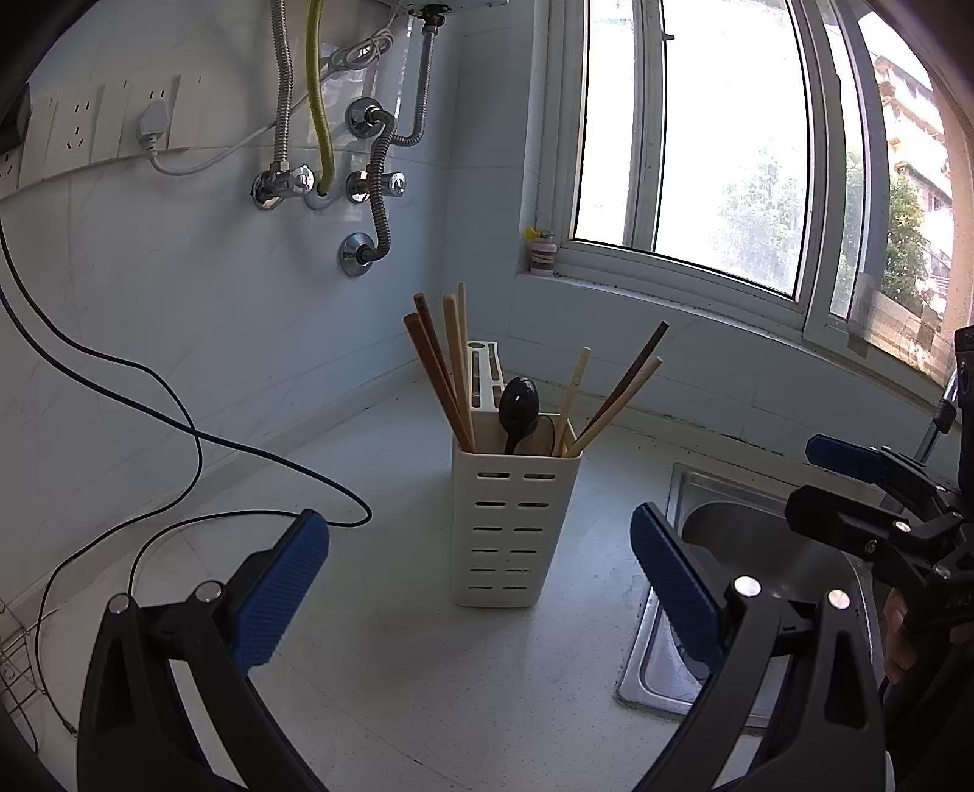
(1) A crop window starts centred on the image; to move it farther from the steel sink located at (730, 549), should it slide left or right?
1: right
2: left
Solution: 2
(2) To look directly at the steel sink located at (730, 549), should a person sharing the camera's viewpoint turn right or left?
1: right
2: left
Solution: 1
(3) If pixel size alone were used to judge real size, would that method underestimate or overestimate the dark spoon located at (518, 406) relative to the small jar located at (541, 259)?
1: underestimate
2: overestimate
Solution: 2
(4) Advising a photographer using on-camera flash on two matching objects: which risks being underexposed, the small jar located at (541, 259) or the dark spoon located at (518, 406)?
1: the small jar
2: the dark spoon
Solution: 1
